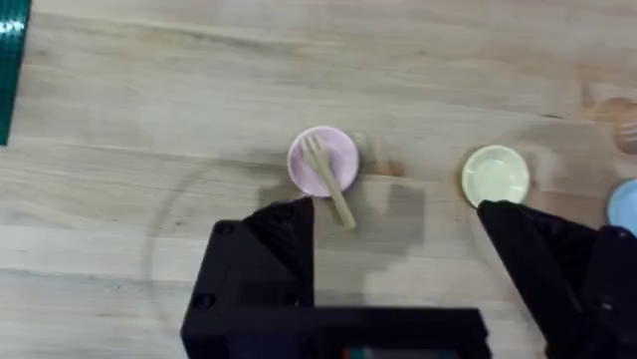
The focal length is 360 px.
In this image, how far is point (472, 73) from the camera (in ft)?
1.398

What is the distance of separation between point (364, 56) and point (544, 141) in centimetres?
23.9

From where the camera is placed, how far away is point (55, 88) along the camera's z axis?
391mm

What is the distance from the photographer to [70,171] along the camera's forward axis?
393 mm

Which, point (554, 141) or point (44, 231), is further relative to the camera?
point (554, 141)

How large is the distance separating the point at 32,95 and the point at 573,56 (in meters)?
0.619

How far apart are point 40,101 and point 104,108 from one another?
2.61 inches

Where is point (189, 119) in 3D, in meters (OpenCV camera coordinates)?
(-0.140, -0.071, 0.402)

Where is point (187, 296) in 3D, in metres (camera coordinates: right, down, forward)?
(-0.142, 0.125, 0.401)

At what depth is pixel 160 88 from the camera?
1.310ft

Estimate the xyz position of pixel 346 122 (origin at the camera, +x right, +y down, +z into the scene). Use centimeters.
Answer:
(3.6, -7.0, 41.6)

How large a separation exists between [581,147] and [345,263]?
12.54 inches

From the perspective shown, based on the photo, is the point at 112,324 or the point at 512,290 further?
the point at 512,290

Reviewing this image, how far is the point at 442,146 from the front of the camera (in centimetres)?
42.4

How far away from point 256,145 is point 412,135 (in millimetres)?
181

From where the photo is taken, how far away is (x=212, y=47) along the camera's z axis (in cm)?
40.3

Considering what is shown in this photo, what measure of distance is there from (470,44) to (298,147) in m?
0.236

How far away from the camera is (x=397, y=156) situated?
0.421m

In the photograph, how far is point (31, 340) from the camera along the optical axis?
388mm

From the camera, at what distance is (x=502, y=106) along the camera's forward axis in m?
0.430

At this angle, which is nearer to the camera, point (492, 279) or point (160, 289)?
point (160, 289)
